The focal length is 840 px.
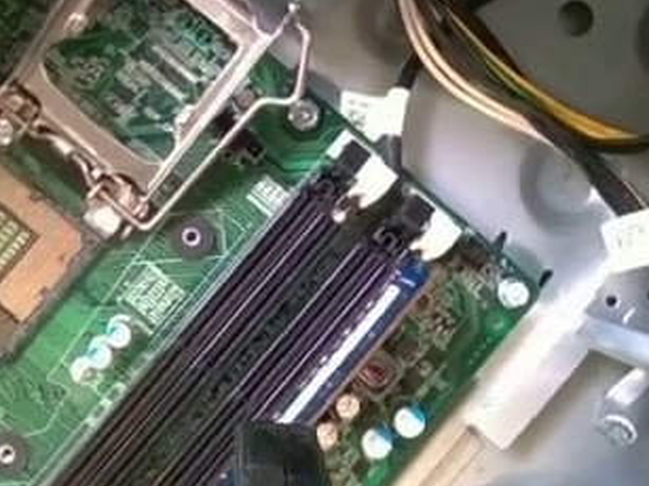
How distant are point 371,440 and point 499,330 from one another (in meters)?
0.045

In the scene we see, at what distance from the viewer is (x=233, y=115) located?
0.206 metres

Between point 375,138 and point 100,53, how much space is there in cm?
7.5

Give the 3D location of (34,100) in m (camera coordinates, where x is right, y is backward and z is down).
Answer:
(-0.074, -0.204, -0.036)

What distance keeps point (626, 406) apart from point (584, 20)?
0.341ft

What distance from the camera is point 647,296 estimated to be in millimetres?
238

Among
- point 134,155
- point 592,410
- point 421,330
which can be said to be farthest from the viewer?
point 592,410

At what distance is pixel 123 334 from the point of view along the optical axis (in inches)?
8.19

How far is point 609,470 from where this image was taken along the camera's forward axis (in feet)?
0.819

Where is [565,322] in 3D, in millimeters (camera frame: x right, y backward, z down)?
(64, -237, 21)

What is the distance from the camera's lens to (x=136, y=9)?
0.693 feet

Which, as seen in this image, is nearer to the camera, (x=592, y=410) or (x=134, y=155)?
(x=134, y=155)

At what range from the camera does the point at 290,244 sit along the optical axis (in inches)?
8.49

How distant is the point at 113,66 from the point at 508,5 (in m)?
0.109

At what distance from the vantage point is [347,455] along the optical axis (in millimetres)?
223

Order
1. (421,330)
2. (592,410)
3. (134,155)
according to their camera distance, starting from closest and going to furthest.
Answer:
(134,155) → (421,330) → (592,410)

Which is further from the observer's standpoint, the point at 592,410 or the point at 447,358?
the point at 592,410

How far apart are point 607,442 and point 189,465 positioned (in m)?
0.119

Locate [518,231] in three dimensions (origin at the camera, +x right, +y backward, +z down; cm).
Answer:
(5.3, -23.9, -0.4)

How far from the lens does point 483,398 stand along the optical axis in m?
0.239

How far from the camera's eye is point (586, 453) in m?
0.249

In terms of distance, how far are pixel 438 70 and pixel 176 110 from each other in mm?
69

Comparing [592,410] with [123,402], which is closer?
[123,402]
